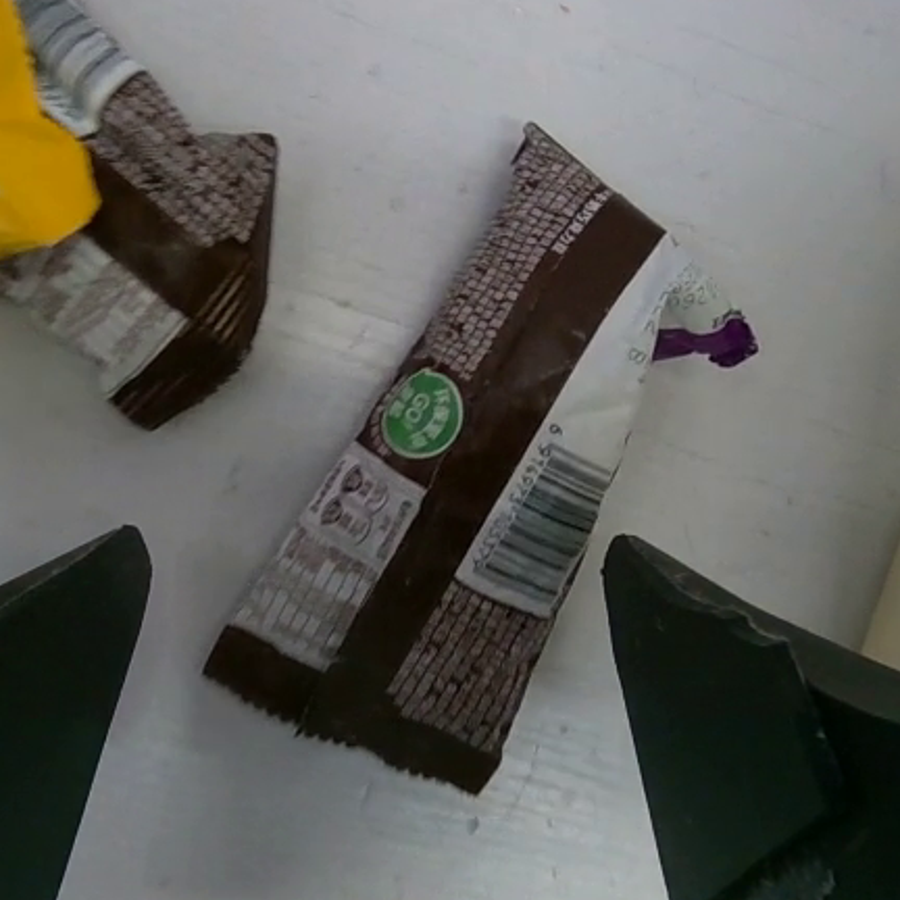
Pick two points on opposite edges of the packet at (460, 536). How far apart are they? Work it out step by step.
Actual span ≈ 11.6 cm
Edge pixels: (337, 740), (651, 222)
Span in pixels = √((651 - 337)² + (740 - 222)²) = 606 px
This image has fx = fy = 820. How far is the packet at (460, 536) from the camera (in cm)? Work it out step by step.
Distance from the camera = focal length · actual span / span in pixels = 820 · 11.6 / 606 = 15.7 cm
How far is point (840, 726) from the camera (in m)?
0.071
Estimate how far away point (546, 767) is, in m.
0.175
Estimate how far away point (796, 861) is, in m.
0.079
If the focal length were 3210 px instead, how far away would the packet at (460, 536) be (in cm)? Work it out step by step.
Distance from the camera = focal length · actual span / span in pixels = 3210 · 11.6 / 606 = 61.4 cm
